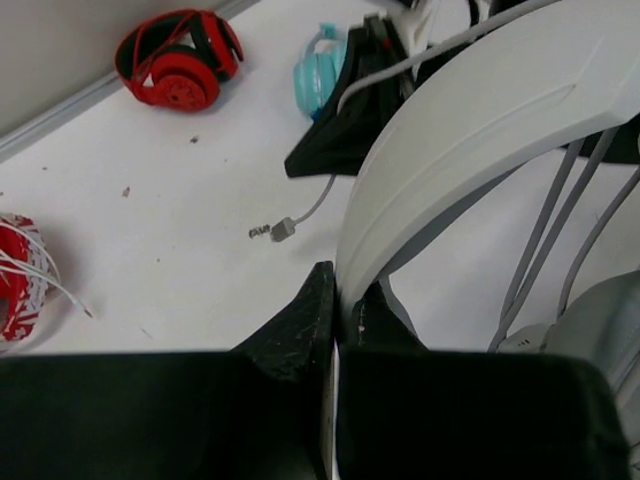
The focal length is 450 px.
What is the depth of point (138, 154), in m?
0.604
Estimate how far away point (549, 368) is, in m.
0.033
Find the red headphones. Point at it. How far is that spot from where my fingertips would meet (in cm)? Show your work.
Where the fingertips would meet: at (349, 278), depth ≈ 14.9 cm
Red headphones: at (187, 74), depth ≈ 57.5 cm
Ahead = object depth - fingertip depth = 57.5 - 14.9 = 42.6 cm
Right of the fingertips ≈ -22.5 cm
Down from the fingertips ≈ -21.4 cm
Distance = √(ahead² + right² + down²) = √(42.6² + (-22.5)² + (-21.4)²) = 52.7 cm
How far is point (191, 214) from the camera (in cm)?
57.5
